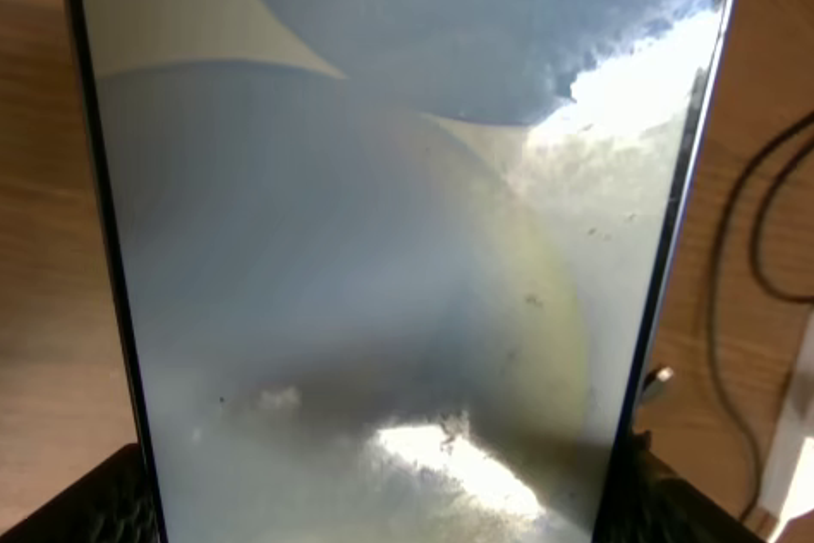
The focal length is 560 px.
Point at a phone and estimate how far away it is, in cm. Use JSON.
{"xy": [394, 140], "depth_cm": 7.2}
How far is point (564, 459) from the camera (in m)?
0.086
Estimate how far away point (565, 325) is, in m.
0.080
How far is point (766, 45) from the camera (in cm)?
32.3
